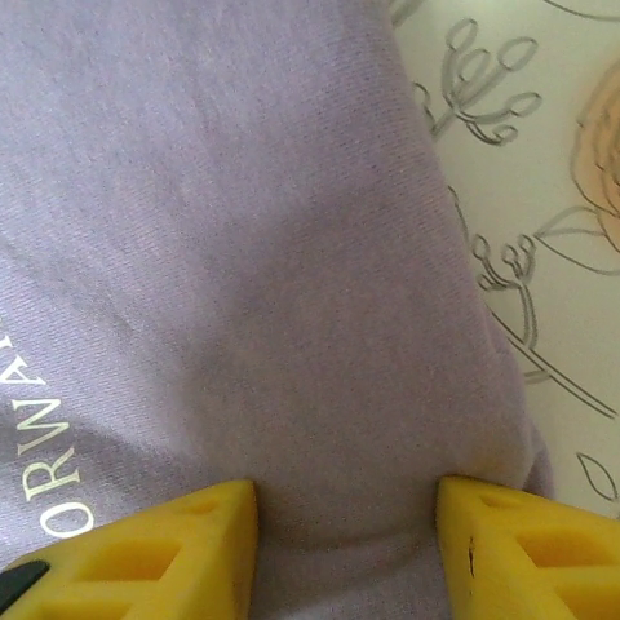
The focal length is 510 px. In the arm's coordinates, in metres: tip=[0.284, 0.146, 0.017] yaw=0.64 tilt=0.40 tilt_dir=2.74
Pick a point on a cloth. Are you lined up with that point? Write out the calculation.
Cloth: pixel (341, 426)
Spot straight below the gripper: (351, 501)
Gap right in the picture ≈ -0.001 m
Gap up in the picture ≈ 0.015 m
Picture right, in the arm's axes = (cos(yaw), sin(yaw)) = (cos(0.64), sin(0.64)) = (0.802, 0.597)
Picture up, in the arm's axes = (-sin(yaw), cos(yaw)) = (-0.597, 0.802)
Move = gap right × picture right + gap up × picture up = -0.001 × (0.802, 0.597) + 0.015 × (-0.597, 0.802) = (-0.010, 0.011) m
Target = tip + move = (0.284, 0.146) + (-0.010, 0.011) = (0.274, 0.157) m
Distance to move = √((-0.010)² + 0.011²) = 0.015 m
Lined up (within 0.02 m)? 0.015 < 0.02, so yes
